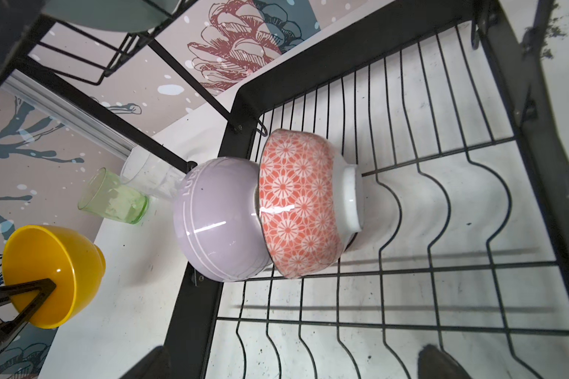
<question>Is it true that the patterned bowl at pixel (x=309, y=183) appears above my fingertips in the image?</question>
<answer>Yes.</answer>
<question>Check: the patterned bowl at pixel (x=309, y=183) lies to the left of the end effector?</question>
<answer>No.</answer>
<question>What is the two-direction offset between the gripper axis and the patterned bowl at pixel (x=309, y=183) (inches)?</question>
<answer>Right: 0.5 in, then up: 1.2 in.</answer>
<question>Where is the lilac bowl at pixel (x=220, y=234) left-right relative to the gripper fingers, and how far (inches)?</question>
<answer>Left: 2.2 in.</answer>
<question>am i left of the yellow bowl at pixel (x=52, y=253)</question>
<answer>No.</answer>
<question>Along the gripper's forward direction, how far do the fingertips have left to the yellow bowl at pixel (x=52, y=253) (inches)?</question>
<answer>Approx. 8.2 in.</answer>
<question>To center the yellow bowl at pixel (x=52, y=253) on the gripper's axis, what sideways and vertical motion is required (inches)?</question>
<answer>Left: 12.2 in, then down: 3.9 in.</answer>
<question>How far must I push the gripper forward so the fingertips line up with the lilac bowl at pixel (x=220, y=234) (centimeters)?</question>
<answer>Approx. 11.1 cm.</answer>
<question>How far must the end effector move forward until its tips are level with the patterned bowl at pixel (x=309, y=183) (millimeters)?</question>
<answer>Approx. 94 mm.</answer>
